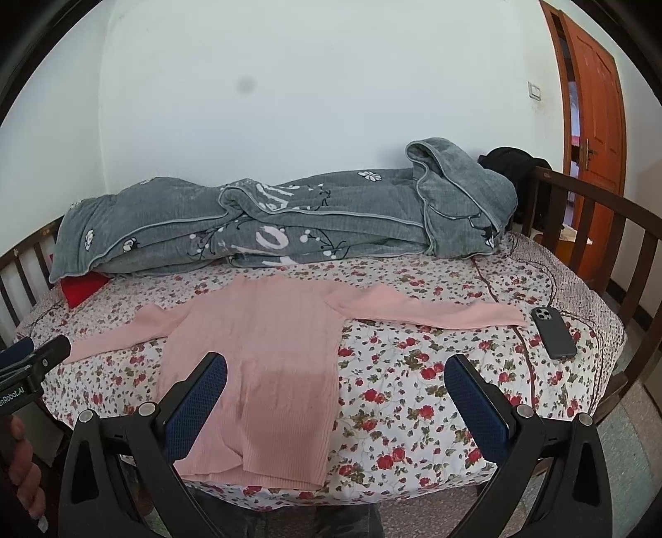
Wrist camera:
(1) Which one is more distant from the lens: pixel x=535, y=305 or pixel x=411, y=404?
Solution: pixel x=535, y=305
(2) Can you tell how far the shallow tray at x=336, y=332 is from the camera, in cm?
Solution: No shallow tray visible
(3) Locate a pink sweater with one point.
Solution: x=265, y=356
